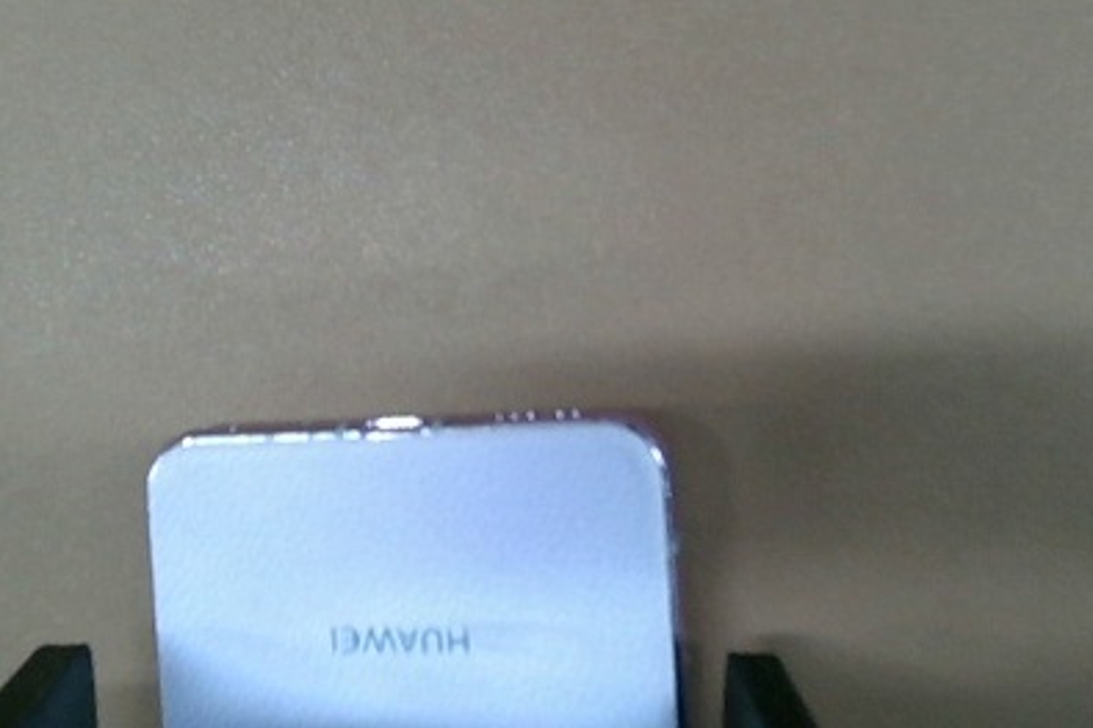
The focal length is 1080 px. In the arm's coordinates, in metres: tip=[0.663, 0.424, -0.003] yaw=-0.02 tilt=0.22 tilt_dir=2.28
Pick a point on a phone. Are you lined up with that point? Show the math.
Phone: pixel (419, 671)
Where the gripper would land: (420, 679)
Gap right in the image ≈ 0.004 m
Gap up in the image ≈ 0.007 m
Image right, in the arm's axes = (cos(yaw), sin(yaw)) = (cos(-0.02), sin(-0.02)) = (1.000, -0.020)
Image up, in the arm's axes = (-sin(yaw), cos(yaw)) = (0.020, 1.000)
Move = gap right × image right + gap up × image up = 0.004 × (1.000, -0.020) + 0.007 × (0.020, 1.000) = (0.004, 0.007) m
Goal = tip + move = (0.663, 0.424) + (0.004, 0.007) = (0.667, 0.431) m
Distance to move = √(0.004² + 0.007²) = 0.008 m
Lined up (within 0.02 m)? 0.008 < 0.02, so yes
